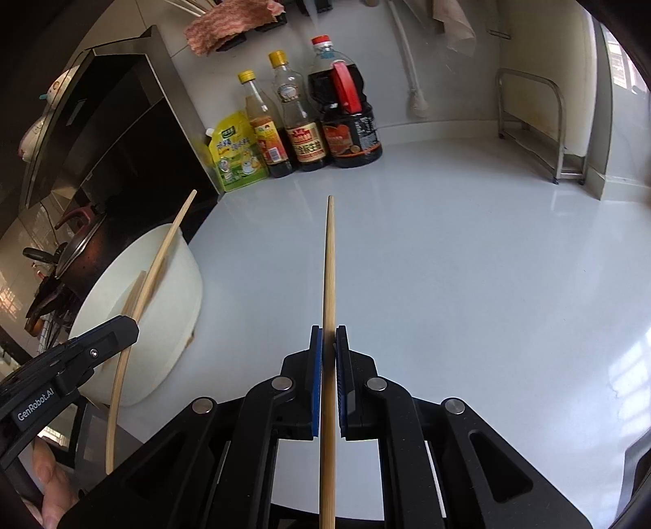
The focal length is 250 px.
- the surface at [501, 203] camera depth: 25.8 centimeters
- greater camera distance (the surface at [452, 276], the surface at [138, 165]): the surface at [138, 165]
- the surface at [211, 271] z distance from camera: 34.2 centimeters
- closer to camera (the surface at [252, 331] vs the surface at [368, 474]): the surface at [368, 474]
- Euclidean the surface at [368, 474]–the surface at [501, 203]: 33.1 centimeters
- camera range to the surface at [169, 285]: 21.7 centimeters
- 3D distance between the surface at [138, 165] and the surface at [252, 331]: 58.3 centimeters
